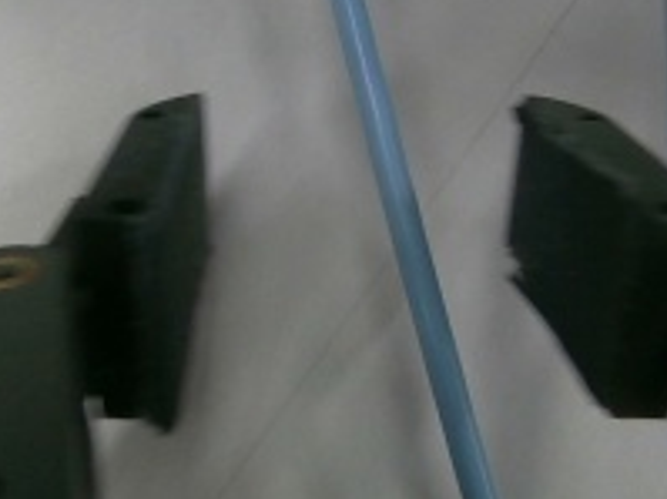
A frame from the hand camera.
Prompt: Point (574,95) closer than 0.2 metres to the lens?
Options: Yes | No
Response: Yes

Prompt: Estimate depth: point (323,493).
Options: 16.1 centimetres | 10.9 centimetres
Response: 10.9 centimetres

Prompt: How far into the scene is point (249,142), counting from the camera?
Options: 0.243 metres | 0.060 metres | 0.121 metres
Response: 0.121 metres

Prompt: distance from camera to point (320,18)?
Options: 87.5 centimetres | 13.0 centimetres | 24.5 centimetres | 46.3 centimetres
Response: 13.0 centimetres

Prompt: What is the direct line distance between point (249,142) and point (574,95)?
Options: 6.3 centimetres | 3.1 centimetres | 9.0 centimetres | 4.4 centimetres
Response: 6.3 centimetres

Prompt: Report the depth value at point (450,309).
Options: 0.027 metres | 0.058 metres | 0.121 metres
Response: 0.121 metres

